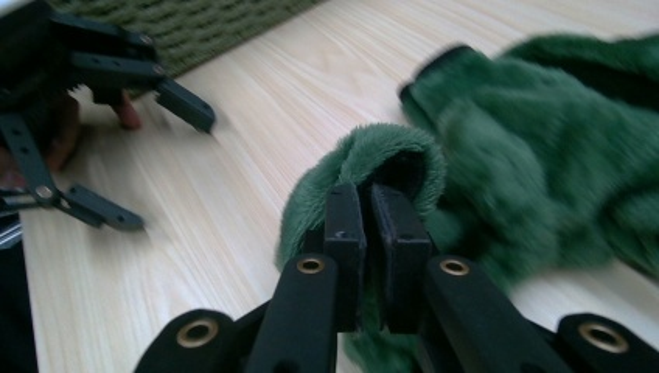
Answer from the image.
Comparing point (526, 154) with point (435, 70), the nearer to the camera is point (526, 154).
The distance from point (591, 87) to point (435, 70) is 3.2 inches.
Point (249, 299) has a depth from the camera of 6.7 inches.
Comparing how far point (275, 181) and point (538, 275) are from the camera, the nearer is point (538, 275).
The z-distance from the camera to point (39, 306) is 7.4 inches.
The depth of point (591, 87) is 7.0 inches.
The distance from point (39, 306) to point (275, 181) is 5.8 inches.
